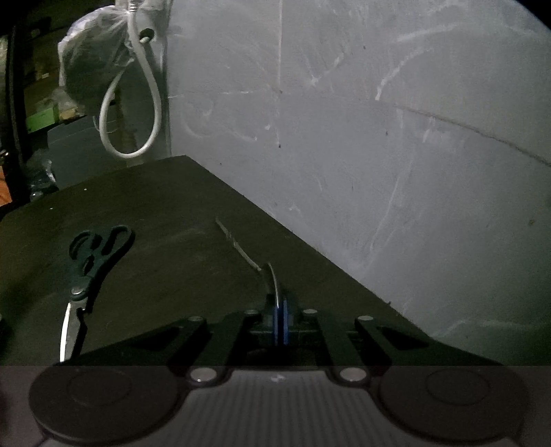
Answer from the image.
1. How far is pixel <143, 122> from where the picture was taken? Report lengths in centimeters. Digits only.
63.7
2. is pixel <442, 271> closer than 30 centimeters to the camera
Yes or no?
Yes
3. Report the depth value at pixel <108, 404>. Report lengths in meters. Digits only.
0.036
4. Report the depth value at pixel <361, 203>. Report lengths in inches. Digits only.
7.4
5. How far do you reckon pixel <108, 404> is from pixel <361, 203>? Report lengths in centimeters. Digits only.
19.1
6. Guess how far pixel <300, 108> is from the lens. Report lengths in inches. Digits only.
8.1
